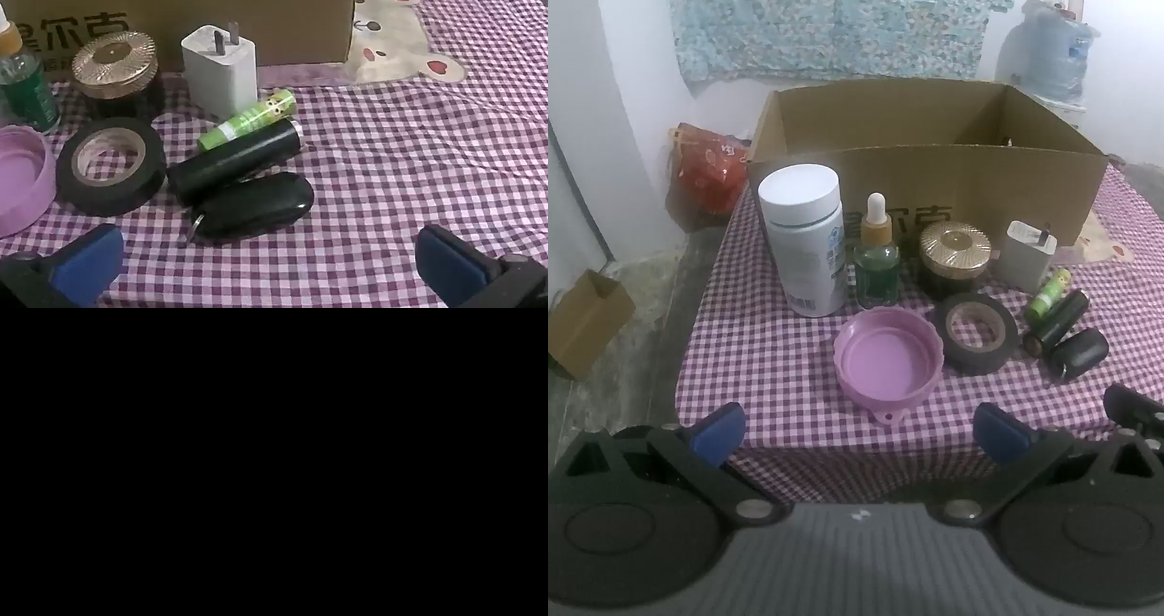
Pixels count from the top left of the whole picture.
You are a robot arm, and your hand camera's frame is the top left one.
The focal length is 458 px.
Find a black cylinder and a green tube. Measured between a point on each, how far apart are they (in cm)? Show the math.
Black cylinder: pixel (235, 160), depth ~ 25.4 cm
Green tube: pixel (250, 118), depth ~ 27.6 cm
Difference across the image ~ 2.6 cm
Depth difference = 27.6 - 25.4 = 2.2 cm
Total distance = sqrt(difference across the image**2 + depth difference**2) = sqrt(2.6**2 + 2.2**2) = 3.4 cm
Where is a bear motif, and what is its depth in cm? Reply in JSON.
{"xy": [398, 35], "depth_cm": 37.1}
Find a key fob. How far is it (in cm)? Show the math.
Location: (256, 210)
Edge pixels: (245, 181), (259, 235)
Apparent size = sqrt((259 - 245)**2 + (235 - 181)**2) = 56 px
Actual size ~ 3.0 cm
Distance = focal length * actual size / apparent size = 458 * 3.0 / 56 = 24.5 cm
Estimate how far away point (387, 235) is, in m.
0.248
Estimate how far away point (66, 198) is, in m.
0.260
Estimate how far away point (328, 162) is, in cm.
28.4
